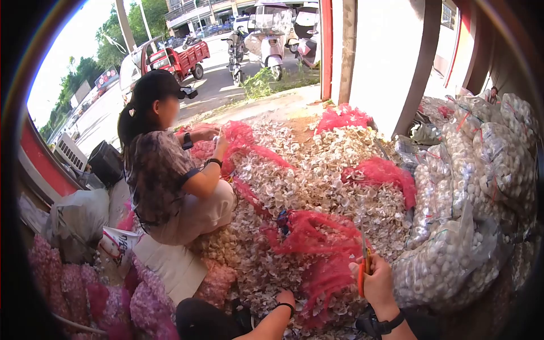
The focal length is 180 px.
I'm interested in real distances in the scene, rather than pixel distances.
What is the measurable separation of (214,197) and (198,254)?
0.373 m

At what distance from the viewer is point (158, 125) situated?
487 millimetres

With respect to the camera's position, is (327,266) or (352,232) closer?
(327,266)

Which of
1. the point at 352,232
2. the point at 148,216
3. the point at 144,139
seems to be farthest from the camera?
the point at 352,232

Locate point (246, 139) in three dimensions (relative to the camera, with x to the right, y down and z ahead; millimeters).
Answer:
(-273, -323, 1307)

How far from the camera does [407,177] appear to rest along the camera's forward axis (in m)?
0.947

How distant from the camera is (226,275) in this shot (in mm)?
708

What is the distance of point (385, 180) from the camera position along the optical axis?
943 millimetres

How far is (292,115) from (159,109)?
117.2 centimetres

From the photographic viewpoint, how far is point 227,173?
3.561 ft

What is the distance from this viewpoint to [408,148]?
3.669 feet

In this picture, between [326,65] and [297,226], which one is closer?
[297,226]

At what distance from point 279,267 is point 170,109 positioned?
0.792 meters

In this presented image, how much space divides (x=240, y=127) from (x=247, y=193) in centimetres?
68.8

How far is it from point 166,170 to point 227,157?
651 mm

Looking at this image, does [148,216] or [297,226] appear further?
[297,226]

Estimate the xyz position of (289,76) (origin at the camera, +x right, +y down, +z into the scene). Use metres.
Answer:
(0.135, -1.839, 2.676)

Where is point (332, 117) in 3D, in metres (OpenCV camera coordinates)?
(0.415, -0.520, 1.322)

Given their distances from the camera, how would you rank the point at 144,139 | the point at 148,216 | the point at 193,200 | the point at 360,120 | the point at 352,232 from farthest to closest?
the point at 360,120 > the point at 352,232 > the point at 193,200 > the point at 148,216 > the point at 144,139

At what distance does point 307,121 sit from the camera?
4.609 ft

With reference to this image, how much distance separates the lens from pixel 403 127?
42.06 inches

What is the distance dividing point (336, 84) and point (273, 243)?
140.2 cm

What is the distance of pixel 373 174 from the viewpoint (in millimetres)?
942
